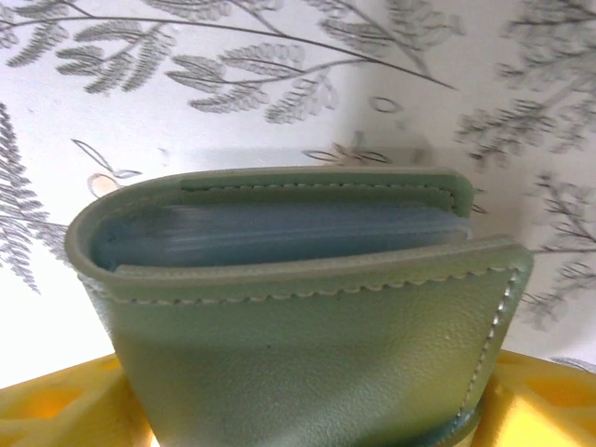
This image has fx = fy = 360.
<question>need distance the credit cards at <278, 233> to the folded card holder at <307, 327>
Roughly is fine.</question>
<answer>~2 cm</answer>
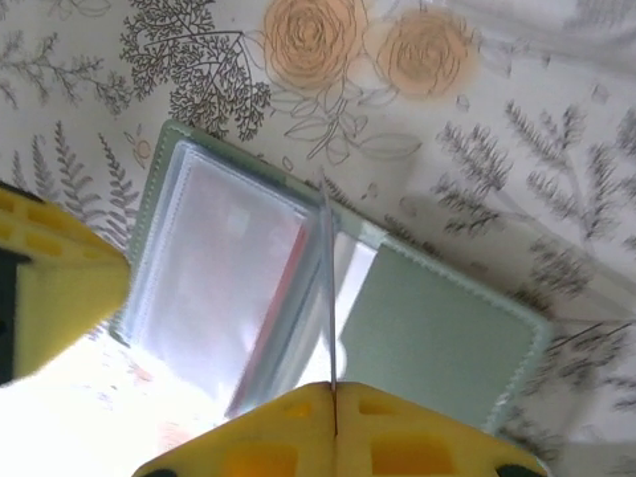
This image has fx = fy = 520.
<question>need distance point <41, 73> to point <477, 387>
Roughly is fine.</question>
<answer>~24 cm</answer>
